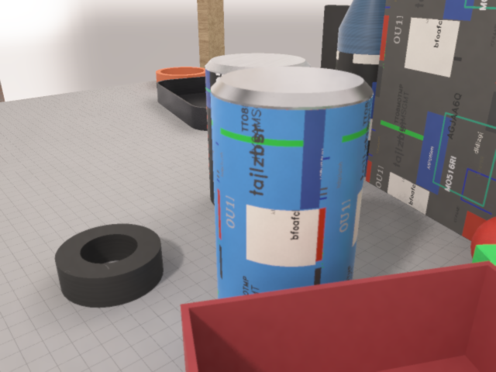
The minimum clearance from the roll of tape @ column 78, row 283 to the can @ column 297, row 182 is 0.042 m.
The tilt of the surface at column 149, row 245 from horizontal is 0 degrees.
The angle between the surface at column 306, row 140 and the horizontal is 90 degrees.
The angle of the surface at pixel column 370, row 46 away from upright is 0 degrees.
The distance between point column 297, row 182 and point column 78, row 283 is 0.137 m.
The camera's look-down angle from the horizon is 24 degrees.
